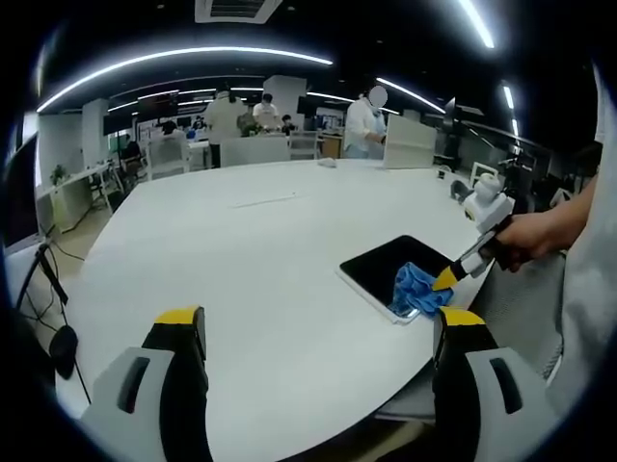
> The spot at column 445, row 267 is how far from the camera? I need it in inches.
Approx. 14.8 inches.
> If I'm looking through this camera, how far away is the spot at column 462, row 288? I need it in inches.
Approx. 12.6 inches.
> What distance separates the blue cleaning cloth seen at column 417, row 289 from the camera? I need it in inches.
Approx. 11.5 inches.
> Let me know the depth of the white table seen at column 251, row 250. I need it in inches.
Approx. 17.0 inches.
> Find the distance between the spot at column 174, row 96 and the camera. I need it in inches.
Approx. 64.9 inches.
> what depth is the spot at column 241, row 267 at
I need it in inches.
Approx. 14.9 inches.
